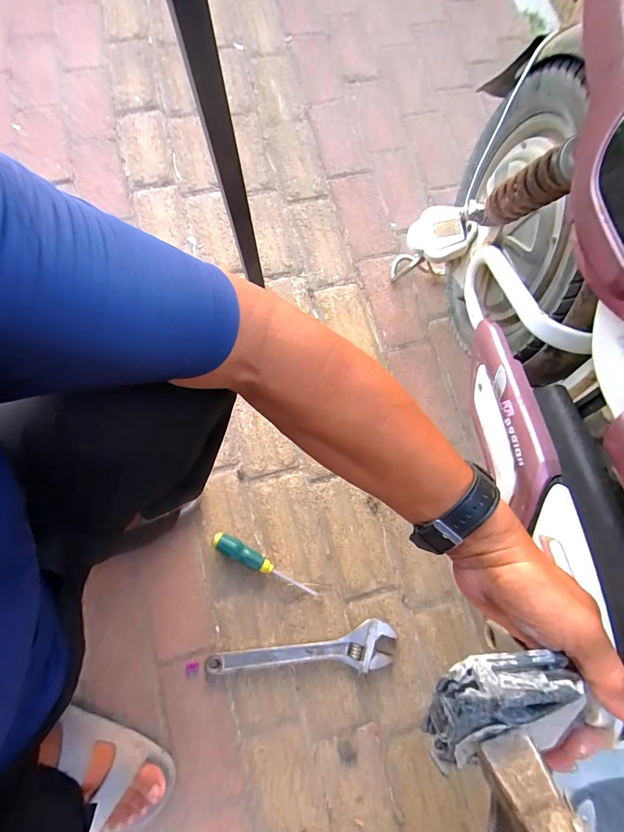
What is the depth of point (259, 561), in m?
0.582
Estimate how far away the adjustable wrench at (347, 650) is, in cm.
57.5
